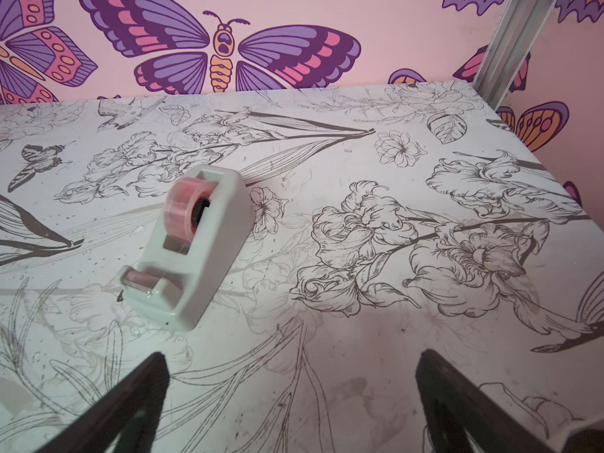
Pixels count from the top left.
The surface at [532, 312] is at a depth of 184mm.
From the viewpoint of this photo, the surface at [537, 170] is 269mm away.
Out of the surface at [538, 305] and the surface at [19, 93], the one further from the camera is the surface at [19, 93].
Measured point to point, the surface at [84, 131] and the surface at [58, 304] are 266mm apart.
